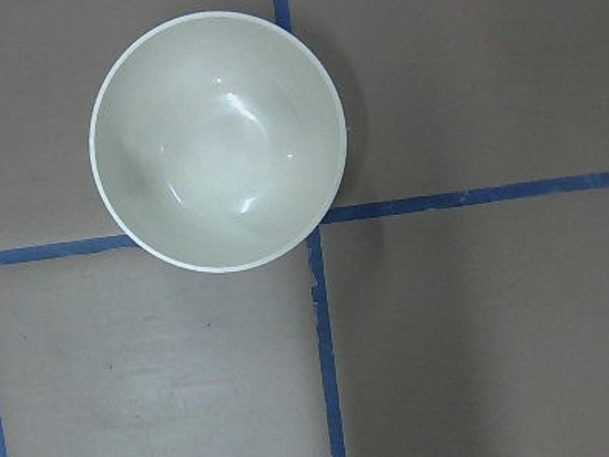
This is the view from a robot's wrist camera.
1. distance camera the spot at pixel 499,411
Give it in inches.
19.5 inches
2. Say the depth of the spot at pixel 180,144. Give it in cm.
48.7 centimetres
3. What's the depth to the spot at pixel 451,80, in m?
0.488 metres
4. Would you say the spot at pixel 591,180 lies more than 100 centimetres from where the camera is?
nope
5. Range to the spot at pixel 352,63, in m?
0.488 metres
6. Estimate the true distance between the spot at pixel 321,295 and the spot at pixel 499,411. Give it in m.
0.147 metres
